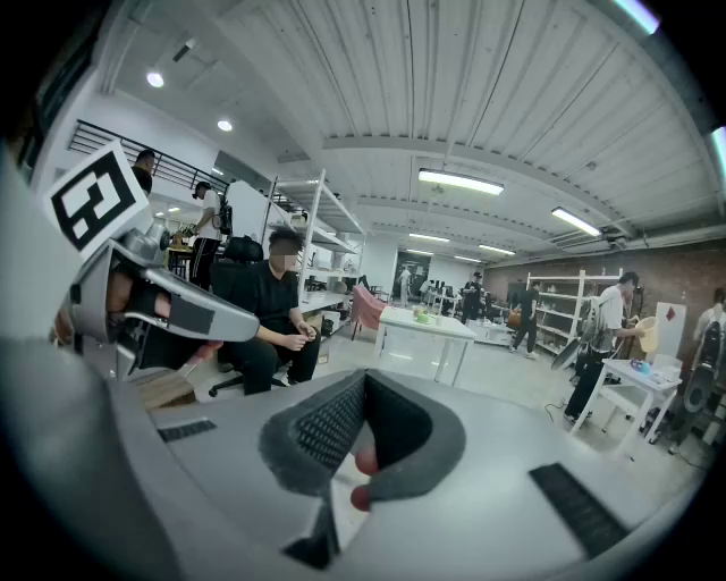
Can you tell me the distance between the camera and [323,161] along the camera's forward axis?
235.4 centimetres

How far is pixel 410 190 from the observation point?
316.5 cm

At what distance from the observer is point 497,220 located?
10.527 ft

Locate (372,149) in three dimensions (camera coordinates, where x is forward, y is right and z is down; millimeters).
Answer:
(1865, 99, -1763)

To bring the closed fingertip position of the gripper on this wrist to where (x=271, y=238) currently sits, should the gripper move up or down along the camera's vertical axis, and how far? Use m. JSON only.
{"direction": "up", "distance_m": 0.366}

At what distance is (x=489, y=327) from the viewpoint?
10.537 feet

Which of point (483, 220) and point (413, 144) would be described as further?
point (483, 220)

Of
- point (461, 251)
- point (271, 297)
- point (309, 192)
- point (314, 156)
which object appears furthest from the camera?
point (461, 251)

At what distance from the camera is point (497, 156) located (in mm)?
1513

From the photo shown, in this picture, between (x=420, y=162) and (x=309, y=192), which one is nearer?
(x=309, y=192)

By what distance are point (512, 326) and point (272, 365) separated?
5.159 metres

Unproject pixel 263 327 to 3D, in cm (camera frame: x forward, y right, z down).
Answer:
(93.9, -61.8, 25.6)

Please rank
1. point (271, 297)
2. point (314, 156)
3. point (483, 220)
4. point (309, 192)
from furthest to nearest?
1. point (483, 220)
2. point (314, 156)
3. point (309, 192)
4. point (271, 297)

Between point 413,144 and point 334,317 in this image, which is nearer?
point 413,144

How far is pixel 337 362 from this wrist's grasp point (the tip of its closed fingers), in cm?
203.6

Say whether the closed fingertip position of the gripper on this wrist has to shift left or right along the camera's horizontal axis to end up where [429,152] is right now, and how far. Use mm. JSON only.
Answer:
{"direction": "right", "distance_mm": 796}

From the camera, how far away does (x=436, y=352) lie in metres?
2.664

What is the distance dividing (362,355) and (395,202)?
3.317m

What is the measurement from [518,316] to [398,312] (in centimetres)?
406.4

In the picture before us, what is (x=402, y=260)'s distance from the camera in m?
5.261

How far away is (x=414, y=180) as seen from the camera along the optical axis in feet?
9.205

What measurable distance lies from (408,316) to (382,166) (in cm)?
250.8

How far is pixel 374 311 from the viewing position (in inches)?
99.50

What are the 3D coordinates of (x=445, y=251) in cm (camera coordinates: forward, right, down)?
(500.8, 251.2, -106.9)

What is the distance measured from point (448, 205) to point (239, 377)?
4480 millimetres

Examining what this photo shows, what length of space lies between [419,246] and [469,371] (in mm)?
3889

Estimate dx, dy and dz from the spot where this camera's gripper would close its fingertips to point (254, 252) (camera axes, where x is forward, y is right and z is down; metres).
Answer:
(1.105, -0.872, -0.316)
